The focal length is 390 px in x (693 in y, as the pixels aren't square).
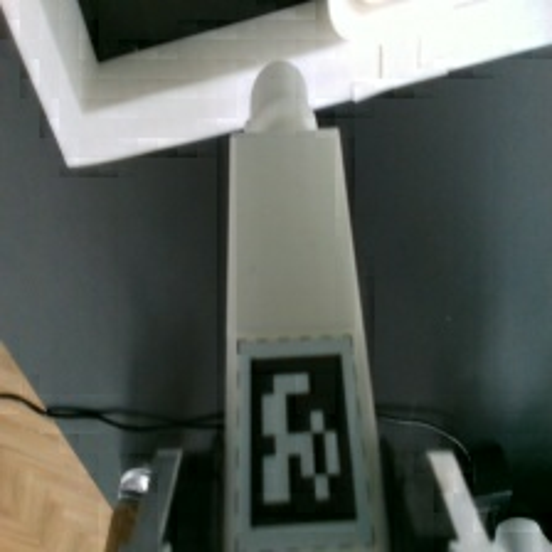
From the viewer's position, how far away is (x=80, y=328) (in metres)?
0.352

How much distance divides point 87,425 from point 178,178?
0.774 ft

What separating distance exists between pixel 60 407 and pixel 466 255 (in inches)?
15.76

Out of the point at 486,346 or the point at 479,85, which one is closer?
the point at 479,85

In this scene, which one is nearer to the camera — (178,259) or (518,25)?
(518,25)

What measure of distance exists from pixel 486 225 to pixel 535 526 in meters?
0.278

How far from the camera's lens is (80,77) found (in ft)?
0.724

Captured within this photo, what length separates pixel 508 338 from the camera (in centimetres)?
36.5

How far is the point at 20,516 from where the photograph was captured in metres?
1.516

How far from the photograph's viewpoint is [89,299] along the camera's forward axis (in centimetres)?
33.5

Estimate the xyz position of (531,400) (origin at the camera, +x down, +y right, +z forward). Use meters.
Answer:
(0.076, 0.264, 0.411)

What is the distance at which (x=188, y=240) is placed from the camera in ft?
1.008

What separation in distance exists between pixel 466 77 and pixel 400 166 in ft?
0.169

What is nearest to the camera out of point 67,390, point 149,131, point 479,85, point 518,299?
point 149,131

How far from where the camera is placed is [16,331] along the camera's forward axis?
0.352 metres

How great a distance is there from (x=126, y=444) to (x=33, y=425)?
1052mm

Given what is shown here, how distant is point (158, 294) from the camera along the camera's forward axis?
1.094ft

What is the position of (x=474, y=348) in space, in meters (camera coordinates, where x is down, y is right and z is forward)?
(0.041, 0.184, 0.371)

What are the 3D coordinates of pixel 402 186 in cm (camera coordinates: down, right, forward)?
(-3.5, 9.0, 28.4)

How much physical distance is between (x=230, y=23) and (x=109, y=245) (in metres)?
0.149

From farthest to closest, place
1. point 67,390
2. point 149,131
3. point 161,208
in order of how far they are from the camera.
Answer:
point 67,390 > point 161,208 > point 149,131

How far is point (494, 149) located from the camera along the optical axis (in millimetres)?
272

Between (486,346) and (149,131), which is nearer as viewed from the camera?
(149,131)
